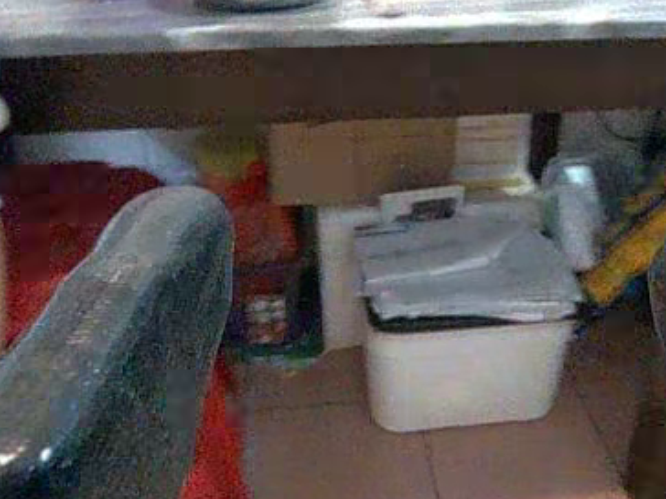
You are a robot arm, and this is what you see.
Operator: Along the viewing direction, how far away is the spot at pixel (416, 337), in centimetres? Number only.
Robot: 108.7
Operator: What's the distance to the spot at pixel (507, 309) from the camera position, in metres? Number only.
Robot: 1.060
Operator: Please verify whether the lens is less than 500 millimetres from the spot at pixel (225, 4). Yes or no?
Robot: No
